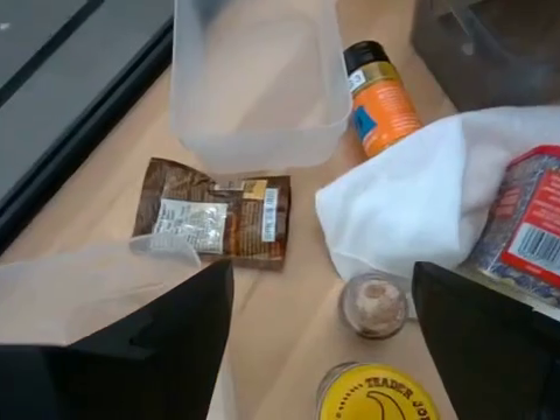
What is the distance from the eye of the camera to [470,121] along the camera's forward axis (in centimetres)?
25.0

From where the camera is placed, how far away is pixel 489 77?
26.8 centimetres

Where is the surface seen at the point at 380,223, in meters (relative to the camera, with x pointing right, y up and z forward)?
(0.063, -0.008, 0.236)

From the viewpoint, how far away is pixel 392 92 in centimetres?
28.3

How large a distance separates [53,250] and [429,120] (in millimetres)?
334

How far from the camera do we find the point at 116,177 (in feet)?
1.072

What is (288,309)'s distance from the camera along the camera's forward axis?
275 millimetres

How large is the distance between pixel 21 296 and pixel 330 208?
0.244m

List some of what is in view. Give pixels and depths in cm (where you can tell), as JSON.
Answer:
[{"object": "yellow-lidded jar", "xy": [376, 394], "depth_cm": 15.3}, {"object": "brown packet", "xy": [212, 215], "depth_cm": 29.1}, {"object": "red box", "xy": [550, 216], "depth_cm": 20.2}, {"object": "white cloth", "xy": [428, 191], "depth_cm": 22.7}, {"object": "small clear-lidded jar", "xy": [376, 306]}, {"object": "orange jar", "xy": [380, 85], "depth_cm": 28.6}]

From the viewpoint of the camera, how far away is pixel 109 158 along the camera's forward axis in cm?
33.5

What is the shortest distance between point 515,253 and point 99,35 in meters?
1.602

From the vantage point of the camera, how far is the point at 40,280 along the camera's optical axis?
0.974 ft

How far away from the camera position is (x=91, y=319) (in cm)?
28.4

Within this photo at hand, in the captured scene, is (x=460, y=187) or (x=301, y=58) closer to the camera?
(x=460, y=187)

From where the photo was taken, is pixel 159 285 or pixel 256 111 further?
pixel 256 111

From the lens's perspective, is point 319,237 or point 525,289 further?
point 319,237

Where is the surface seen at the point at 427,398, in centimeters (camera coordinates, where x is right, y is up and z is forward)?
(6.0, -7.7, 15.2)

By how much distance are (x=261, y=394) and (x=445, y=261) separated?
15.0cm
